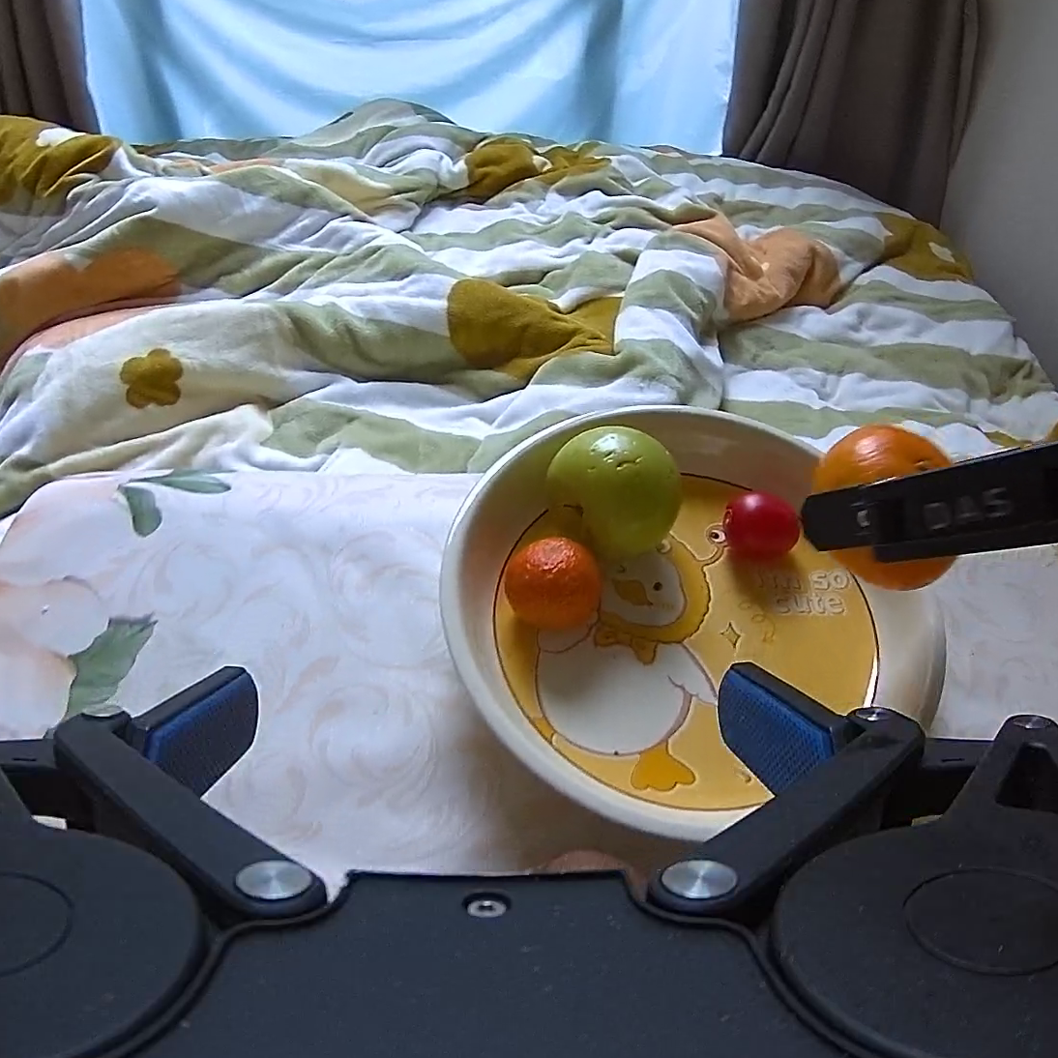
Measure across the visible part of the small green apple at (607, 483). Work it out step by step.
Actual span: about 5.3 cm
Opposite edges: (559, 451), (671, 526)
Span in pixels = sqrt((671 - 559)^2 + (526 - 451)^2) = 135 px
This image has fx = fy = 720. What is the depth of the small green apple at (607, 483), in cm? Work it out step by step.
Distance from the camera = focal length * actual span / span in pixels = 720 * 5.3 / 135 = 28.3 cm
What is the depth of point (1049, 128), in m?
0.743
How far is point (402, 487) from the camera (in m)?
0.340
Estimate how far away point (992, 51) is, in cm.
82.2
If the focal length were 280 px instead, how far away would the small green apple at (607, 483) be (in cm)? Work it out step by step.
Distance from the camera = focal length * actual span / span in pixels = 280 * 5.3 / 135 = 11.0 cm
